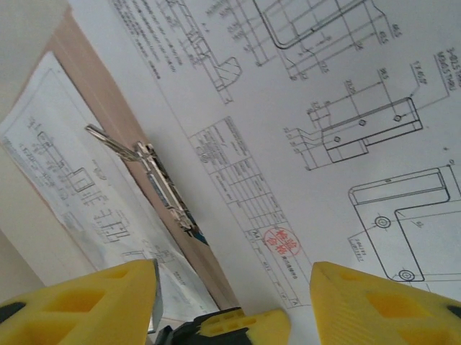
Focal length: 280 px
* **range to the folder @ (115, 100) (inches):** 8
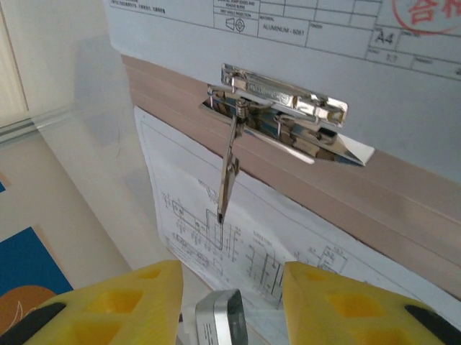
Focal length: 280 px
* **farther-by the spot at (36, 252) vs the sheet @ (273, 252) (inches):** 19
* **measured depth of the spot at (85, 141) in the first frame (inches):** 10
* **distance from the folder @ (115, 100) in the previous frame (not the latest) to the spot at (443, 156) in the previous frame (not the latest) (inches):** 8
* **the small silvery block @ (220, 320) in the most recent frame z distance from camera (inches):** 7
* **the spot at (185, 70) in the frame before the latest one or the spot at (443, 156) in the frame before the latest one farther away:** spot at (185, 70) in the frame before the latest one
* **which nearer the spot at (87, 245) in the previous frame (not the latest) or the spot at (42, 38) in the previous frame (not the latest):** spot at (42, 38) in the previous frame (not the latest)
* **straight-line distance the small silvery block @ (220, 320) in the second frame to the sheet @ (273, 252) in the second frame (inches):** 2
